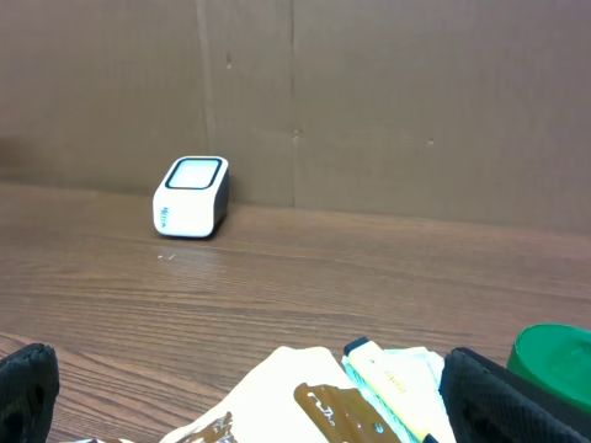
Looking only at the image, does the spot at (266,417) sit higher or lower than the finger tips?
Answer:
Lower.
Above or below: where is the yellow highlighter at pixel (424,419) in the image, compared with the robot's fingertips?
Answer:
Below.
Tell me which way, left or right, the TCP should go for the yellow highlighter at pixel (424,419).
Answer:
Right.
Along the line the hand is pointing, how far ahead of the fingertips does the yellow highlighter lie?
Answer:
0.107 m.
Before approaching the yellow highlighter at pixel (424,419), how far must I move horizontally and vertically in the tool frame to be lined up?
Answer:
0.109 m to the right, 0.150 m down.
